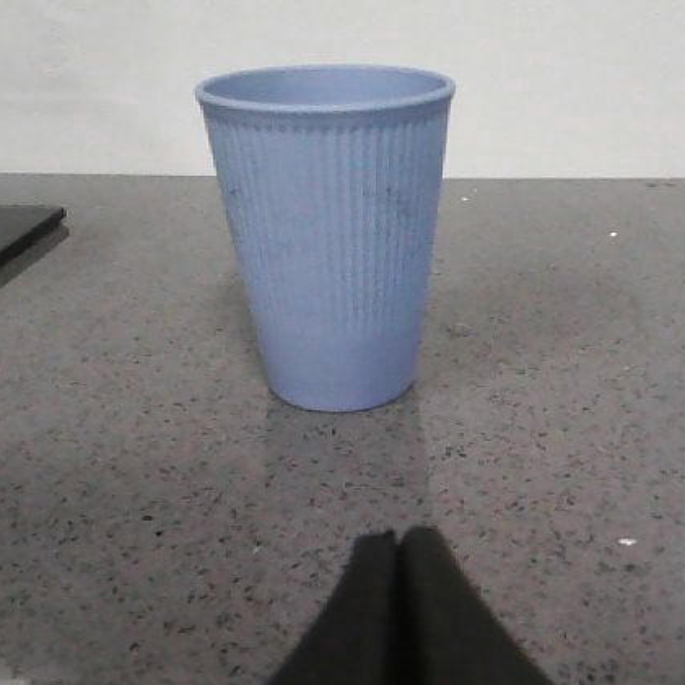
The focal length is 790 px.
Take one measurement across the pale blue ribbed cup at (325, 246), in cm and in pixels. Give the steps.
True span ~ 12.3 cm
Opposite edges: (325, 65), (325, 409)
Apparent span = 409 - 65 = 344 px
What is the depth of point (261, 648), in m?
0.190
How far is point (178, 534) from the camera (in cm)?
22.5
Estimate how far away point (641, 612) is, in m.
0.200
